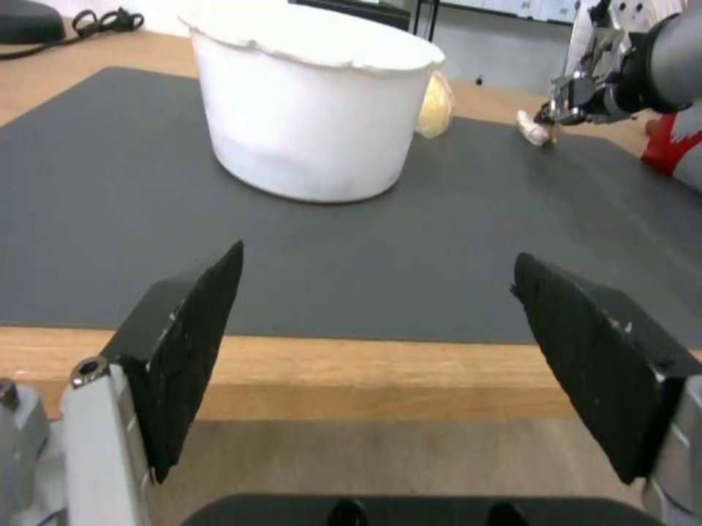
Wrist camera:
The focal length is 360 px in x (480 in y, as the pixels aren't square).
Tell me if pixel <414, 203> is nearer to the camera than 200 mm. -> No
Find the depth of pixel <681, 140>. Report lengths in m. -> Approx. 0.481 m
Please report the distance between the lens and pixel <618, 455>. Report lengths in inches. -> Approx. 3.3 in
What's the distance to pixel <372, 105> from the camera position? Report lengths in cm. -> Approx. 25.1 cm
